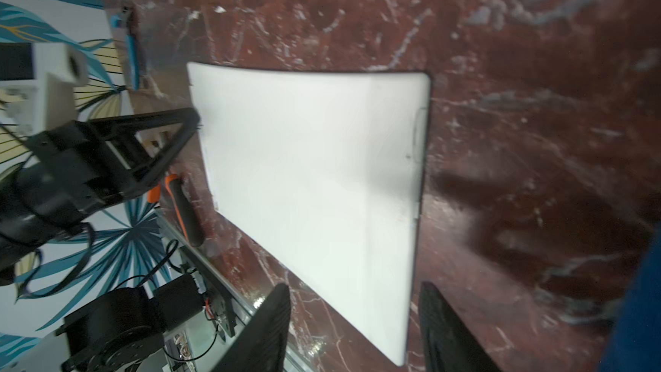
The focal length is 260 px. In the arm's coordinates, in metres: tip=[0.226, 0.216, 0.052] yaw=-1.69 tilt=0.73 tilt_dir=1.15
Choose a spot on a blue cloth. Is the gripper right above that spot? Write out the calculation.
Blue cloth: pixel (644, 340)
Where the gripper would land: (411, 241)
Offset right in the picture: about 0.074 m
Offset up in the picture: about 0.012 m (measured in the arm's xy plane; from this camera angle, the point appears below the landing spot)
Picture right, in the arm's axes = (cos(yaw), sin(yaw)) = (cos(-1.69), sin(-1.69)) = (-0.119, -0.993)
Picture up, in the arm's axes = (-sin(yaw), cos(yaw)) = (0.993, -0.119)
Move = offset right * picture right + offset up * picture up = 0.074 * (-0.119, -0.993) + 0.012 * (0.993, -0.119) = (0.003, -0.075) m
Goal = tip + move = (0.226, 0.216) + (0.003, -0.075) = (0.229, 0.141) m
Distance to move = sqrt(0.003^2 + (-0.075)^2) = 0.075 m
Lined up (within 0.02 m)? 0.075 >= 0.02, so no
